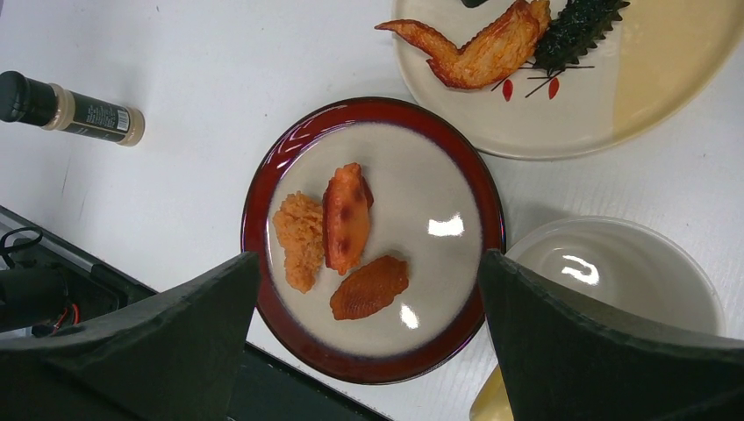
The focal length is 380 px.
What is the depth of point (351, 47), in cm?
30.1
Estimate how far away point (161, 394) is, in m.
0.08
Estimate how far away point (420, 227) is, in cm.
26.7
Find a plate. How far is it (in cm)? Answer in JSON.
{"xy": [435, 212], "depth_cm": 26.4}
